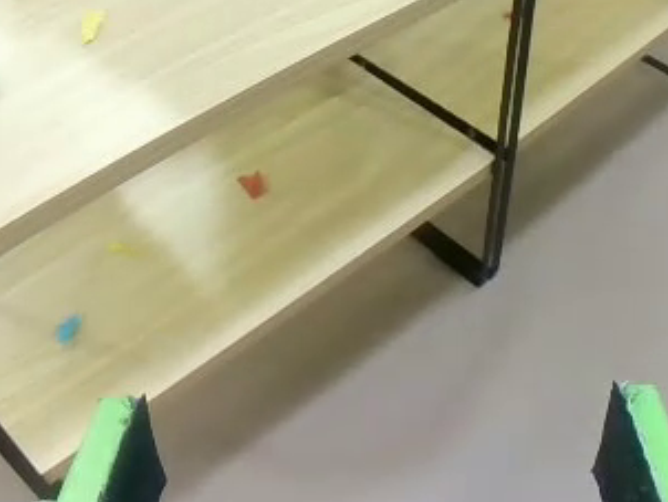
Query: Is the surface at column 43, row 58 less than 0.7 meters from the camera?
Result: Yes
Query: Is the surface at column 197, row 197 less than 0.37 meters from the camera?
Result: No
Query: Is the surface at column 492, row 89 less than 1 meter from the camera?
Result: Yes
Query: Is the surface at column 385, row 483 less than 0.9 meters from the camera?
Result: Yes
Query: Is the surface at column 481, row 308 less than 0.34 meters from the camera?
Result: No
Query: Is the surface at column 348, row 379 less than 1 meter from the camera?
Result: Yes
